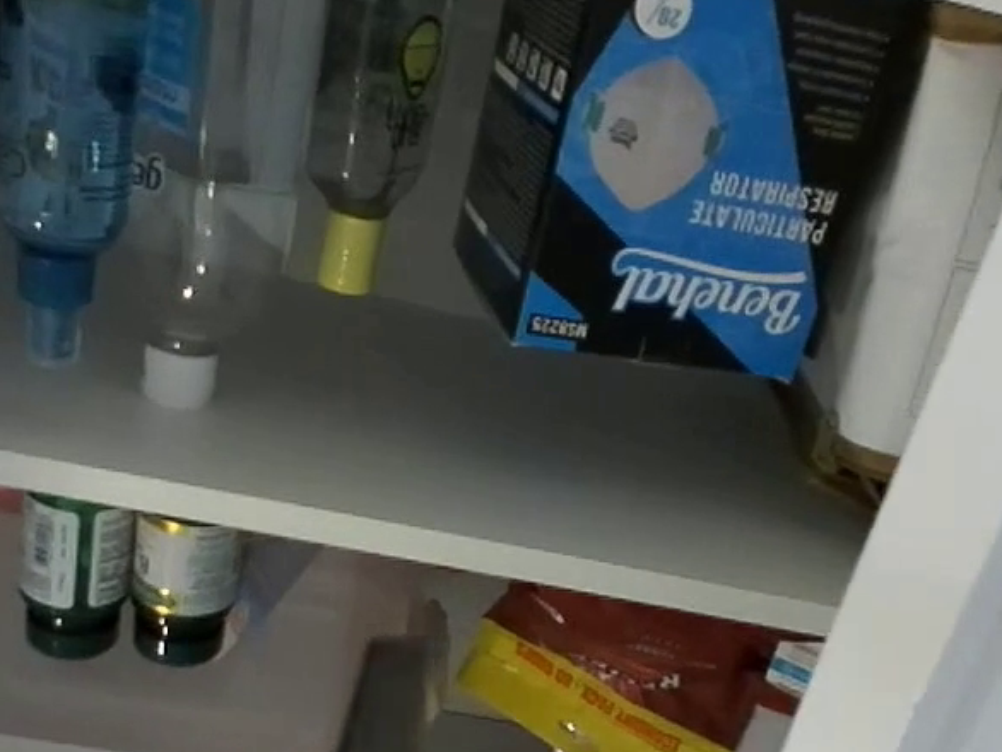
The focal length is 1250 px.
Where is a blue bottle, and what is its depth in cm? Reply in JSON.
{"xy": [64, 211], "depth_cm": 44.0}
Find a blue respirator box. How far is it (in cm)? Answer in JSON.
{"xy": [701, 82], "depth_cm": 46.8}
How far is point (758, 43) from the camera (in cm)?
46.5
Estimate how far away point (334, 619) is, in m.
0.668
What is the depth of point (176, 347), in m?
0.526
